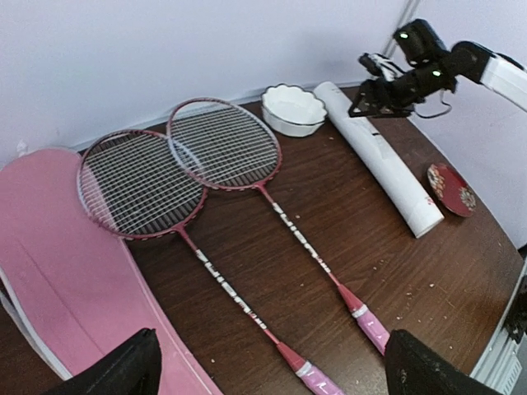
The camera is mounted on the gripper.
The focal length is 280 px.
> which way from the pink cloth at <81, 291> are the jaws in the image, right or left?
right
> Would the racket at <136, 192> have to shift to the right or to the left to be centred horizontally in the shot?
right
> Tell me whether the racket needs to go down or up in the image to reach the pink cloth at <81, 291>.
down
